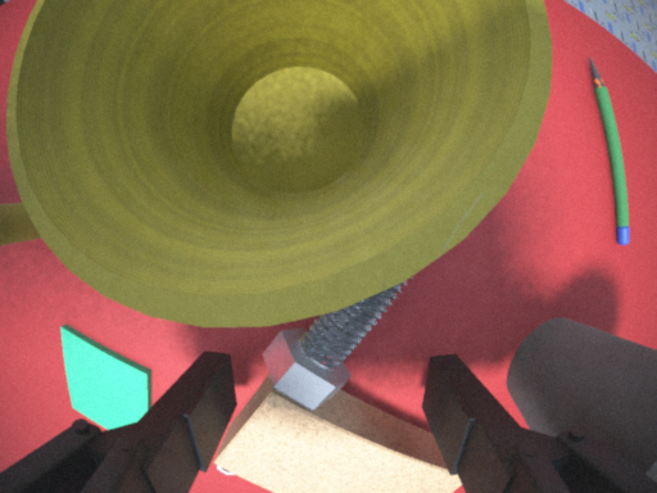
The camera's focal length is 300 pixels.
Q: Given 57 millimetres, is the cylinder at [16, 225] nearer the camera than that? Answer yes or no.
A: no
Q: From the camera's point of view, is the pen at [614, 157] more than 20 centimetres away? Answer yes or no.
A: no
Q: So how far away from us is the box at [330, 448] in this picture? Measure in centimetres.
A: 8.7 centimetres
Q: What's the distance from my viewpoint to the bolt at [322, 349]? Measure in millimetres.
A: 87 millimetres
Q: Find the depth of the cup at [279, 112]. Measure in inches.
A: 3.6 inches
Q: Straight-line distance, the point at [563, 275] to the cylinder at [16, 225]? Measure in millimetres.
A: 227 millimetres
